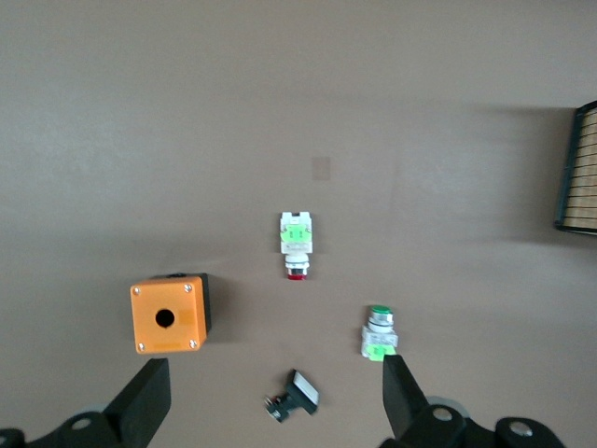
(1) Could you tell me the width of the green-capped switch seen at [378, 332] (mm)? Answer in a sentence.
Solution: The green-capped switch seen at [378, 332] measures 42 mm across.
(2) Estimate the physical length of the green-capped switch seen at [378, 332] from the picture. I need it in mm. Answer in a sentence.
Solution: Measured along its longest side, the green-capped switch seen at [378, 332] is about 68 mm.
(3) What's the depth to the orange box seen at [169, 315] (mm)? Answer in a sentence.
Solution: The distance from the camera to the orange box seen at [169, 315] is 416 mm.
